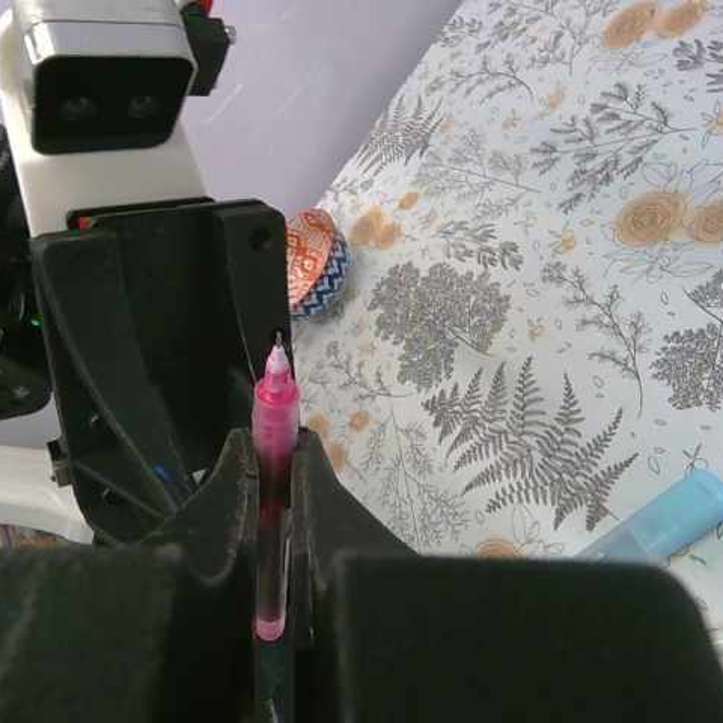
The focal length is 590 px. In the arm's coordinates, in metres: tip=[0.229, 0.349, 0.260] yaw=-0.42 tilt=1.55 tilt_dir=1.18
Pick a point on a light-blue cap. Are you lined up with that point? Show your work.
Light-blue cap: at (698, 503)
Going straight down, the gripper lands at: (667, 621)
Gap right in the image ≈ 0.036 m
Gap up in the image ≈ 0.041 m
Image right, in the arm's axes = (cos(yaw), sin(yaw)) = (cos(-0.42), sin(-0.42)) = (0.913, -0.408)
Image up, in the arm's axes = (-sin(yaw), cos(yaw)) = (0.408, 0.913)
Move = gap right * image right + gap up * image up = 0.036 * (0.913, -0.408) + 0.041 * (0.408, 0.913) = (0.050, 0.023) m
New position = tip + move = (0.229, 0.349) + (0.050, 0.023) = (0.279, 0.372) m
Distance to move = sqrt(0.050^2 + 0.023^2) = 0.055 m
Lined up (within 0.02 m)? 0.055 >= 0.02, so no
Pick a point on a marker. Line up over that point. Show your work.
Marker: at (276, 392)
Going straight down, the gripper lands at: (667, 621)
Gap right in the image ≈ 0.024 m, after correcting for the viewing angle (in raw pixels, the point is left of the landing spot)
Gap up in the image ≈ -0.007 m, after correcting for the viewing angle (in raw pixels, the point is above the landing spot)
Image right, in the arm's axes = (cos(yaw), sin(yaw)) = (cos(-0.42), sin(-0.42)) = (0.913, -0.408)
Image up, in the arm's axes = (-sin(yaw), cos(yaw)) = (0.408, 0.913)
Move = gap right * image right + gap up * image up = 0.024 * (0.913, -0.408) + (-0.007) * (0.408, 0.913) = (0.019, -0.016) m
New position = tip + move = (0.229, 0.349) + (0.019, -0.016) = (0.248, 0.333) m
Distance to move = sqrt(0.019^2 + (-0.016)^2) = 0.025 m
Lined up already (within 0.02 m)? 0.025 >= 0.02, so no
